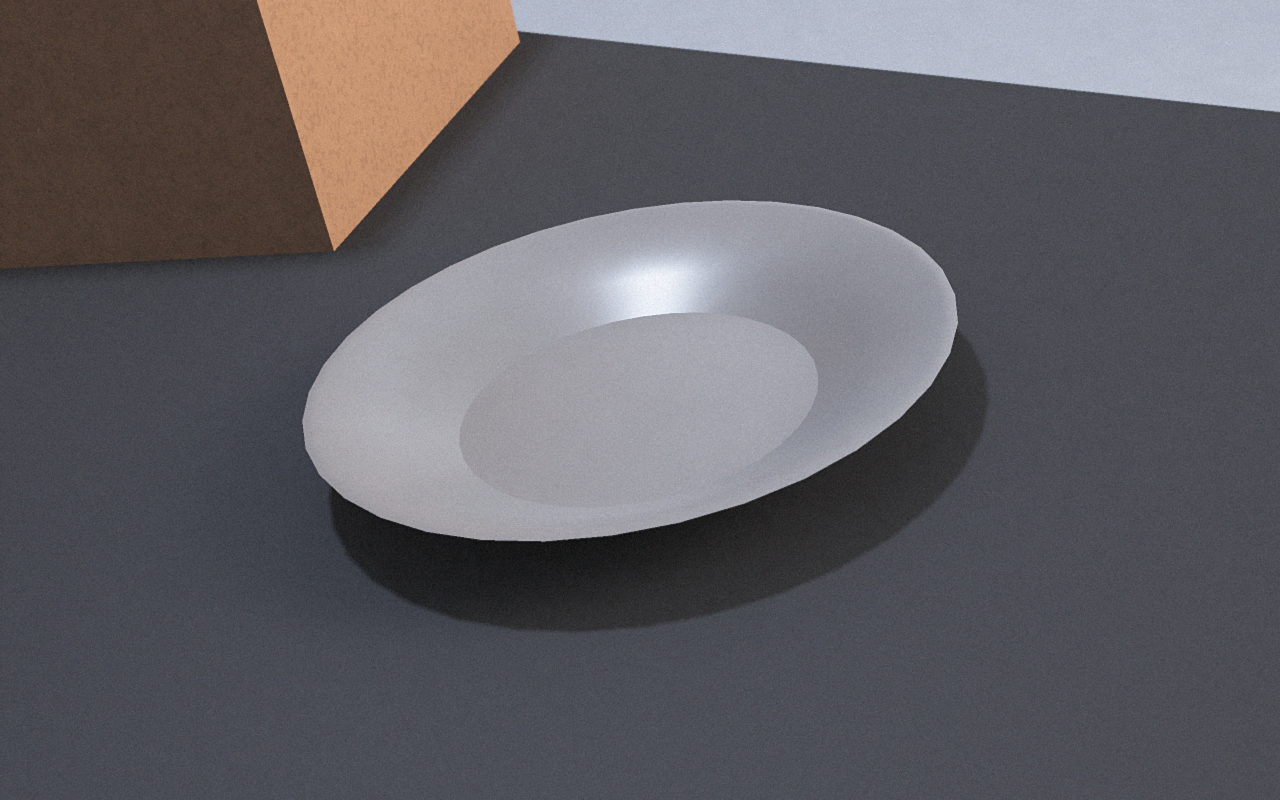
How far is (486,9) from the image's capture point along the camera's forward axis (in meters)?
0.70

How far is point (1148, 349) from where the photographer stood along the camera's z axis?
42.3 cm

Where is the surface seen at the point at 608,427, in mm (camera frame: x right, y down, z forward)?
(-8, 7, 432)

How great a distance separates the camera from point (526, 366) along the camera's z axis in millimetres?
468

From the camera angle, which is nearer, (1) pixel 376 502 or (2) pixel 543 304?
(1) pixel 376 502

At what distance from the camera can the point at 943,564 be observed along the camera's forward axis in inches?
14.33

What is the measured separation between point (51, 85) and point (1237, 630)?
1.396 ft

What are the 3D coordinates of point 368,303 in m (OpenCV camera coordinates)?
(-0.086, -0.031, 0.533)

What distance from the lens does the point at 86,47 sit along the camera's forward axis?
1.826 ft

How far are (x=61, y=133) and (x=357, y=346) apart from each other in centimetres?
18.5

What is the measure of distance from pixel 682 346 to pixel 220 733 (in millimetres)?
168

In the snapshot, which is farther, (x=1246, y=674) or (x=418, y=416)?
(x=418, y=416)

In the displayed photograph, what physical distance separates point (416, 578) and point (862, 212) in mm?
203

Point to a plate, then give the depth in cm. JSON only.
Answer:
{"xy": [630, 370], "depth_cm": 45.5}

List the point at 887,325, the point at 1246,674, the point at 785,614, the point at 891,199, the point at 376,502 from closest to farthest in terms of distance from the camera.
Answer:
1. the point at 1246,674
2. the point at 785,614
3. the point at 376,502
4. the point at 887,325
5. the point at 891,199

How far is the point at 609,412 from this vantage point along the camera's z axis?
43.8 cm

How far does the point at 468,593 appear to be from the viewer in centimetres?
38.7

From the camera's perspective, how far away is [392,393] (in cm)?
45.0
